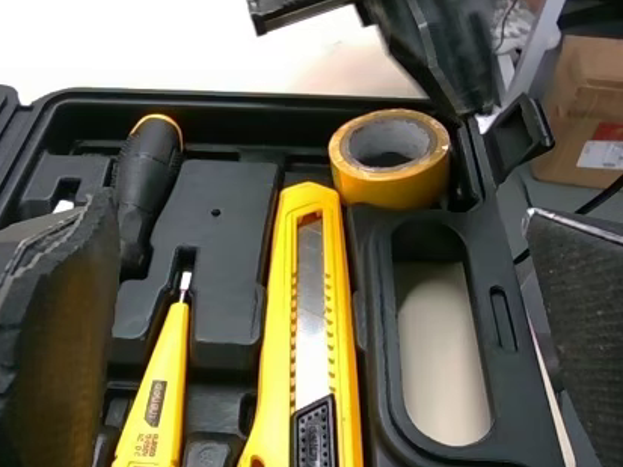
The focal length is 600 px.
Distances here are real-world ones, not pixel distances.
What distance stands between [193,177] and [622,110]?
3.947ft

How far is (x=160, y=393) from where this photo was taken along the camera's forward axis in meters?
0.168

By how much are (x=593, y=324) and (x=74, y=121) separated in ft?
0.758

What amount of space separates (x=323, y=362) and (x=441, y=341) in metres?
0.050

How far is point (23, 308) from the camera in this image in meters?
0.060

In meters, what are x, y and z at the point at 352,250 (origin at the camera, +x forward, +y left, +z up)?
(0.209, -0.014, -0.006)

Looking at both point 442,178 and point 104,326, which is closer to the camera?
point 104,326

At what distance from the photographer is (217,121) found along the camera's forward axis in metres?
0.253

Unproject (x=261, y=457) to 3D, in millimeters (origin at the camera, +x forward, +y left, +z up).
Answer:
(156, 13, -60)

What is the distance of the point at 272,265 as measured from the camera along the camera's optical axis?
205 millimetres

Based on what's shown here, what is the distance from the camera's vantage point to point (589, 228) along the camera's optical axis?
84mm

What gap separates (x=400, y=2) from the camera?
213 millimetres

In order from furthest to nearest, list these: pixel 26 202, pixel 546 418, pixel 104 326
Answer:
pixel 26 202 → pixel 546 418 → pixel 104 326

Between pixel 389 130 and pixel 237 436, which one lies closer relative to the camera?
pixel 237 436

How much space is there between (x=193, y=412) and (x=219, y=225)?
0.225 feet

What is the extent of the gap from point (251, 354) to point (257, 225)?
0.053m

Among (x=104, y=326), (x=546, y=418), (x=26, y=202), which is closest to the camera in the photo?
(x=104, y=326)

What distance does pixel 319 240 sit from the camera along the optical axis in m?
0.214

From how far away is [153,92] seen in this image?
0.833 ft

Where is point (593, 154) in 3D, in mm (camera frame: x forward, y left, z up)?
(1284, -595, 166)

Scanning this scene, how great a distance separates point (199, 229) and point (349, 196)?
0.057 metres

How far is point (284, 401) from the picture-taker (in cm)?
16.6

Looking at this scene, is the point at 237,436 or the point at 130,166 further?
the point at 130,166
